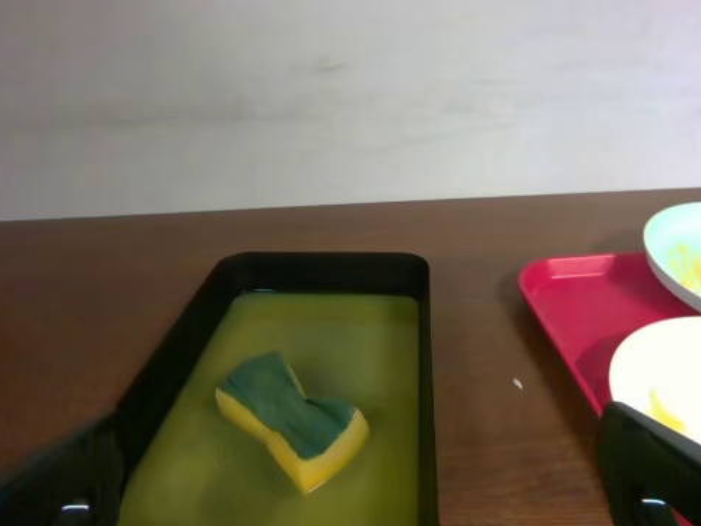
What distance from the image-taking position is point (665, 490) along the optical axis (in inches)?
2.77

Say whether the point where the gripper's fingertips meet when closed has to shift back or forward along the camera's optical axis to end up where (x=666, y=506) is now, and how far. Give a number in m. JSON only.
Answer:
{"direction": "back", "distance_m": 0.025}

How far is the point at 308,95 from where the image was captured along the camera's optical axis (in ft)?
1.856

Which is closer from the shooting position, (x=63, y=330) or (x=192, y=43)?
(x=63, y=330)

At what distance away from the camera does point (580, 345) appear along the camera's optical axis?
35.7 centimetres

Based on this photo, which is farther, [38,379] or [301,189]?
[301,189]

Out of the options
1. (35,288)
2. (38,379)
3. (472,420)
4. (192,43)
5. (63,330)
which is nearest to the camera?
(472,420)

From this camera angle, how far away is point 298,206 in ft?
2.076

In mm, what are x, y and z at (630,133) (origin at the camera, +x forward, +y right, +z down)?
(576, 349, -161)

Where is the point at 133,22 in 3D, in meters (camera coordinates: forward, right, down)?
(0.533, -0.241, -0.268)

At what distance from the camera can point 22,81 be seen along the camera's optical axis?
0.567 meters

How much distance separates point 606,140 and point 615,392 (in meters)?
0.402

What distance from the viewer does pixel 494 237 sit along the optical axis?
52.1 cm

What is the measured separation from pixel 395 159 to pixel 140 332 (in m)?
0.357

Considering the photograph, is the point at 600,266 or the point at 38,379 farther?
the point at 600,266

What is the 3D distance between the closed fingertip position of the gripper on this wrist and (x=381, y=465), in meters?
0.202

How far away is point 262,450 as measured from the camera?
29.4cm

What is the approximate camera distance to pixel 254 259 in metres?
0.435

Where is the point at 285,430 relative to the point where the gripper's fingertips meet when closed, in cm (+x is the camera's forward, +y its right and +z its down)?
(18.0, -4.0, 6.3)

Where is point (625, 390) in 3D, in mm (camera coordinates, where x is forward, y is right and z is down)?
(299, 179, 83)

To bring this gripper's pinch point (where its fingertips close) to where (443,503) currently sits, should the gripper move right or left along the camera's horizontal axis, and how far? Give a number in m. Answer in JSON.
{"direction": "right", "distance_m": 0.049}

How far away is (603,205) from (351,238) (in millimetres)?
317

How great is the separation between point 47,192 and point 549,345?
2.094 ft

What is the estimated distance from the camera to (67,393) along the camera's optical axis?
1.161ft

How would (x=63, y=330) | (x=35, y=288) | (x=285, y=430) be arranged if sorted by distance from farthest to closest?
1. (x=35, y=288)
2. (x=63, y=330)
3. (x=285, y=430)

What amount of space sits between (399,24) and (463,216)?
9.08 inches

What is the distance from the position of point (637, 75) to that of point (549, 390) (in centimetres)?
42.9
